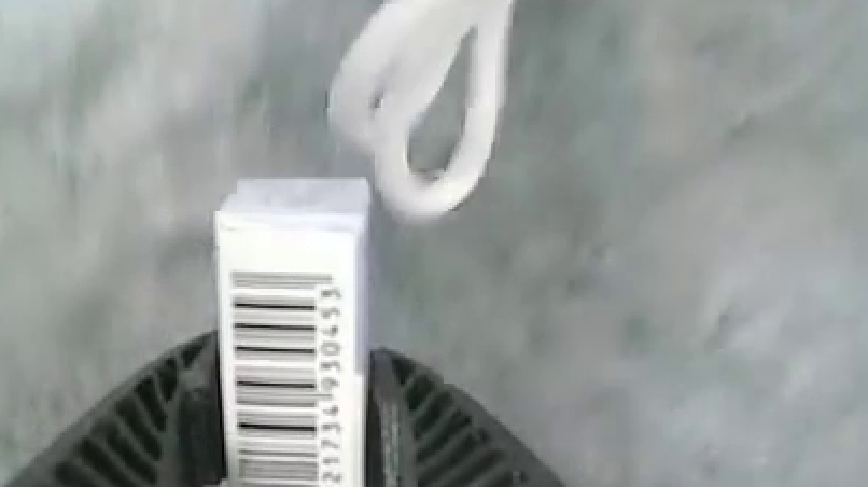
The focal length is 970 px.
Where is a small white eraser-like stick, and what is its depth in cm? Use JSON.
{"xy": [289, 233], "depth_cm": 11.7}
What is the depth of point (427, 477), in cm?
10.6
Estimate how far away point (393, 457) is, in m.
0.118
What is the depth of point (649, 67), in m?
0.251
